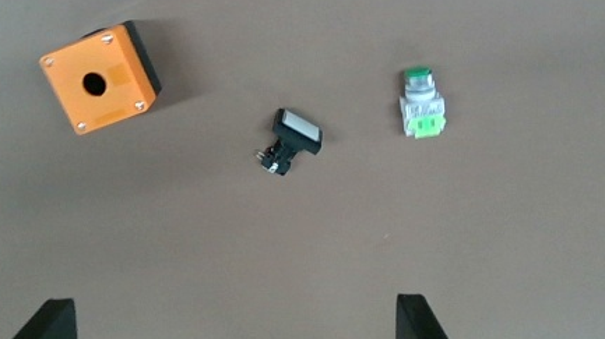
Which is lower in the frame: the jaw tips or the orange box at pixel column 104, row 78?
The jaw tips.
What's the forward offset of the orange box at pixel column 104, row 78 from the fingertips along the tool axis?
31.9 centimeters.
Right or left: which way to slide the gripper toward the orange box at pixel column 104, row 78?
Left.
